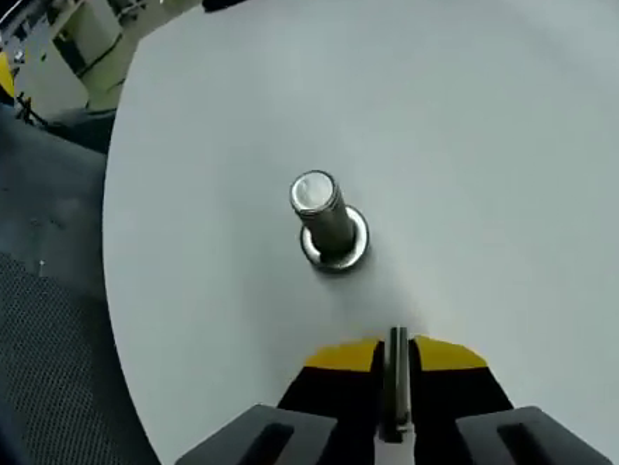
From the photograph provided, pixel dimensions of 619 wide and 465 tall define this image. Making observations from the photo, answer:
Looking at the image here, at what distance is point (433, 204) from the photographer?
0.529ft

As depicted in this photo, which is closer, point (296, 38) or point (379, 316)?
point (379, 316)

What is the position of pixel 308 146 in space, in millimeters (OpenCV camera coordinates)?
(-2, -57, 195)

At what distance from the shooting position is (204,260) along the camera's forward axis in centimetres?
18.5

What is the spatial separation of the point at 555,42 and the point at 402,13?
0.175 meters

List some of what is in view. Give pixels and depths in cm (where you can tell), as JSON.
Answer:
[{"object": "upright threaded stud", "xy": [316, 205], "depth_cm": 10.5}, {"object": "bolt", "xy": [396, 385]}]

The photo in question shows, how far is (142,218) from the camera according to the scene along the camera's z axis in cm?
21.1

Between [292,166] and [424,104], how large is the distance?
10.4cm

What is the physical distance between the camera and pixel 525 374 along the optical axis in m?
0.116

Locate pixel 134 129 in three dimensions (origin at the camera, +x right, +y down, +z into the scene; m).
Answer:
(-0.189, -0.097, 0.257)

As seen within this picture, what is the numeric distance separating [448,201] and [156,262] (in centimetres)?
20.0

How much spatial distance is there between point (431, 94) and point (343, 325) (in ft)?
0.560

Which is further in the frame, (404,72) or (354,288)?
(404,72)

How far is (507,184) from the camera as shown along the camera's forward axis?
0.153 m

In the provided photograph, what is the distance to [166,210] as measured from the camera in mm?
207

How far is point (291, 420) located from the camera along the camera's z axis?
0.198 feet

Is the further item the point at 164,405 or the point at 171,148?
the point at 171,148

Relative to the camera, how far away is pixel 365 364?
8.6 centimetres
